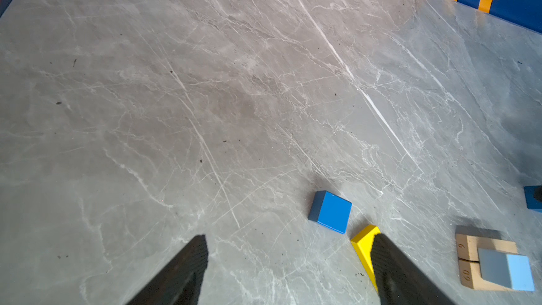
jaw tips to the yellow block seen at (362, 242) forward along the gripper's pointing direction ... 81 mm.
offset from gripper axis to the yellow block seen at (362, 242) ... 76 mm right, then 109 mm down.
